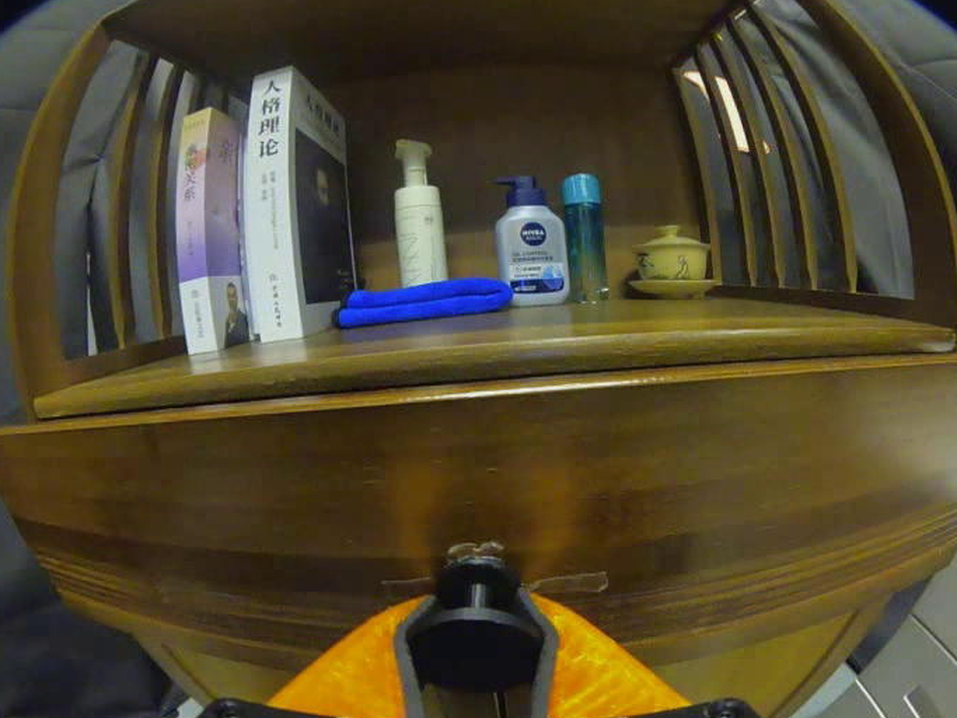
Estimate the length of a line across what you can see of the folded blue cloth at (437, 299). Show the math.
Actual size ≈ 13.4 cm
Opposite edges: (339, 311), (512, 291)
Apparent size = √((512 - 339)² + (311 - 291)²) = 174 px
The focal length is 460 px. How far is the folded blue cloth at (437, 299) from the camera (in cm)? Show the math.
Distance from the camera = focal length × actual size / apparent size = 460 × 13.4 / 174 = 35.4 cm
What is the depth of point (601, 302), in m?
0.38
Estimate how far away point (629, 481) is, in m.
0.13
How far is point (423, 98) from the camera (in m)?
0.41
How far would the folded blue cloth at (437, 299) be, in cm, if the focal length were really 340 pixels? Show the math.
Distance from the camera = focal length × actual size / apparent size = 340 × 13.4 / 174 = 26.2 cm
